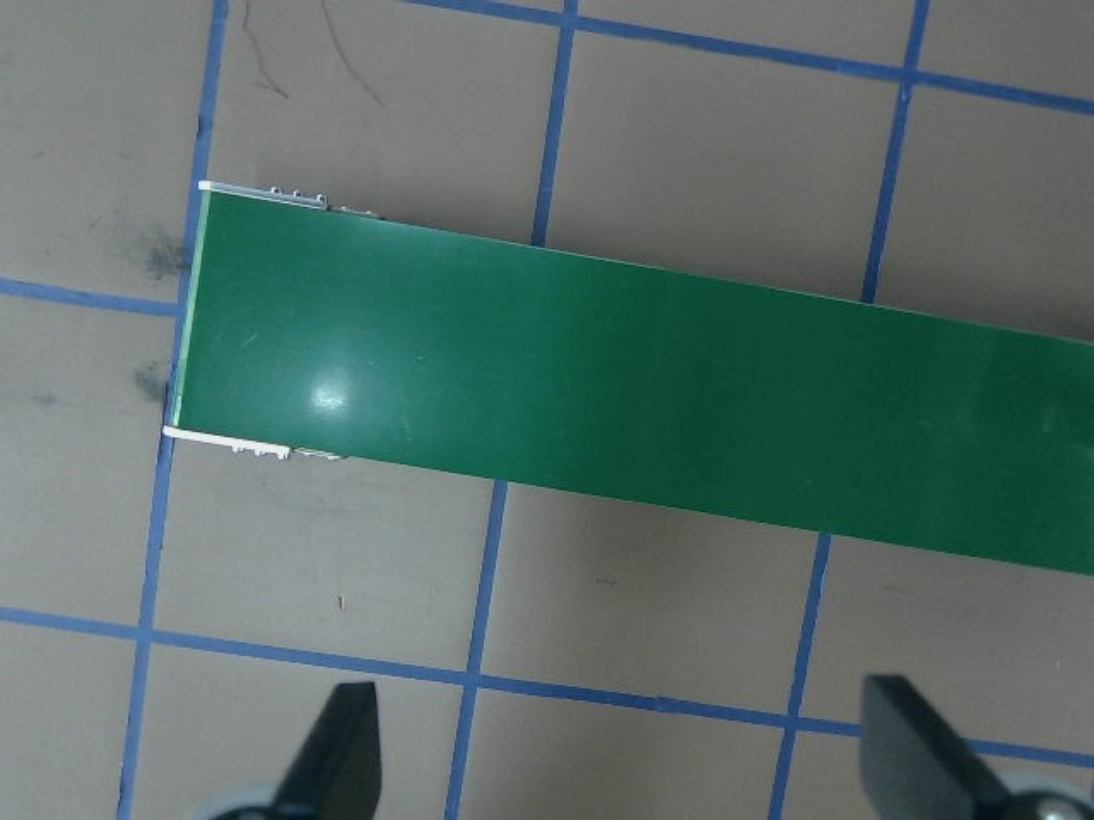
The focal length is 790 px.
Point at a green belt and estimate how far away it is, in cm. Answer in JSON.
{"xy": [347, 333], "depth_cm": 50.0}
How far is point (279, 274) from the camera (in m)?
0.50
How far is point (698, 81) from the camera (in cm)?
56.4
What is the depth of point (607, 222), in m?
0.57
